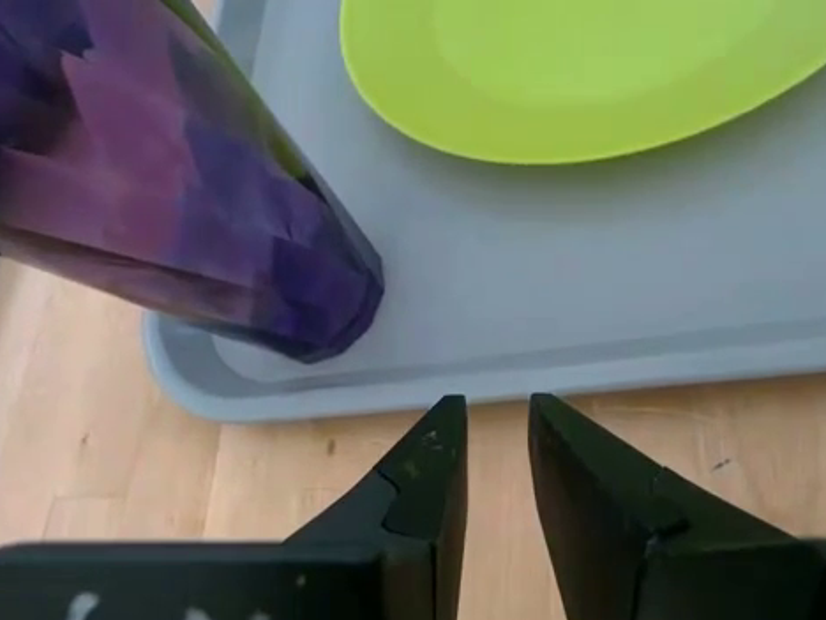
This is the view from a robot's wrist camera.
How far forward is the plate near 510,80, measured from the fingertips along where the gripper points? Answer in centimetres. About 17.2 centimetres
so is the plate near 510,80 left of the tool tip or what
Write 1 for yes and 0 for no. 0
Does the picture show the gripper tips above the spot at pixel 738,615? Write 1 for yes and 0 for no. 1
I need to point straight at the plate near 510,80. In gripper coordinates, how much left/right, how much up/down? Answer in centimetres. Right by 1.7 centimetres, up by 7.0 centimetres
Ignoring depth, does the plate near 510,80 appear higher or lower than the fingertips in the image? Higher
